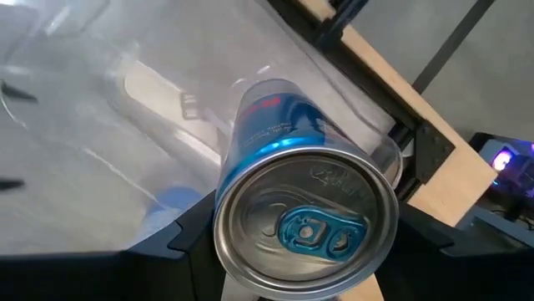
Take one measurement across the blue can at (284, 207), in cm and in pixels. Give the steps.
Physical span: about 5.2 cm
Edges: (225, 269), (349, 140)
Span in pixels = sqrt((349 - 225)^2 + (269 - 140)^2) = 179 px
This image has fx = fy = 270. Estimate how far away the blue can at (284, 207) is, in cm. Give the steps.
Distance = focal length * physical span / span in pixels = 270 * 5.2 / 179 = 7.8 cm
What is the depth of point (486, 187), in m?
0.392
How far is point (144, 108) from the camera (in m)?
0.274
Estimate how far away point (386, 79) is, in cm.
30.3
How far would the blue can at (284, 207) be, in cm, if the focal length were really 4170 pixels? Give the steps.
Distance = focal length * physical span / span in pixels = 4170 * 5.2 / 179 = 121.1 cm
